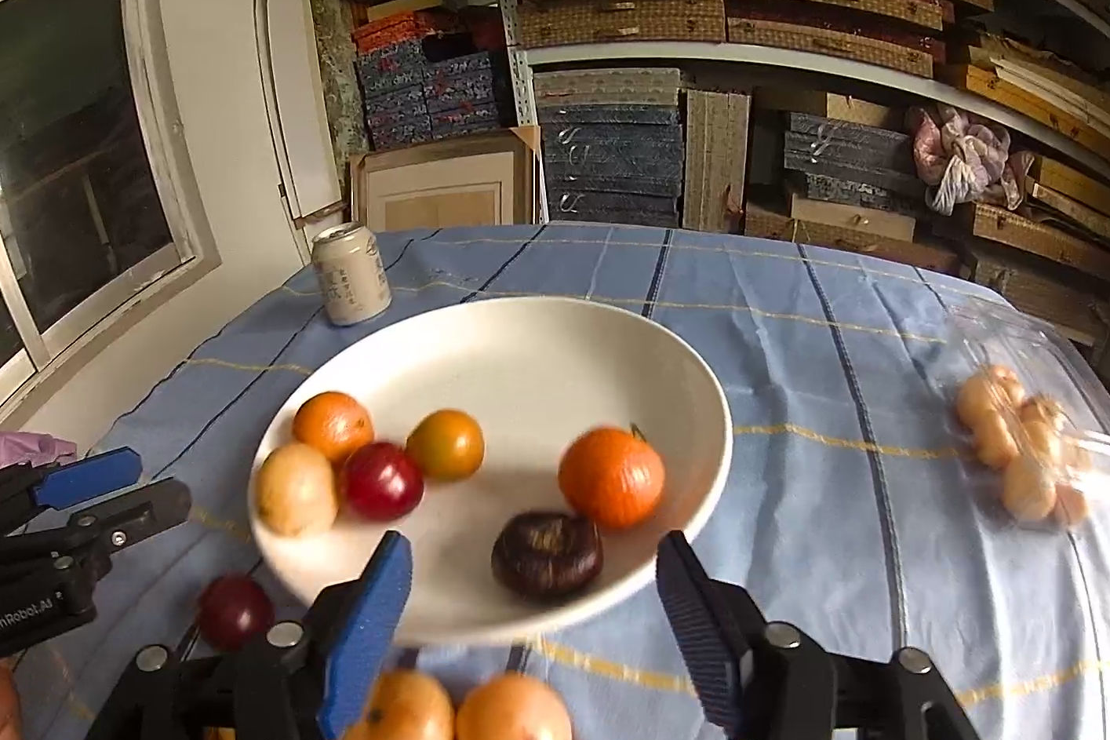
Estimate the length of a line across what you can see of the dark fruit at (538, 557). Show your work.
Physical size ≈ 4.4 cm
Endpoints: (491, 557), (602, 557)
Size in pixels = 602 − 491 = 111 px
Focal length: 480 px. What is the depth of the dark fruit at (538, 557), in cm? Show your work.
Distance from the camera = focal length × physical size ÷ size in pixels = 480 × 4.4 ÷ 111 = 19.0 cm
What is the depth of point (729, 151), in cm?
102.4
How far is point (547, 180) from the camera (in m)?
1.256
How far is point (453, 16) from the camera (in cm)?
122.5
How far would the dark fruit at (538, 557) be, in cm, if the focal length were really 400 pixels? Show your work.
Distance from the camera = focal length × physical size ÷ size in pixels = 400 × 4.4 ÷ 111 = 15.9 cm
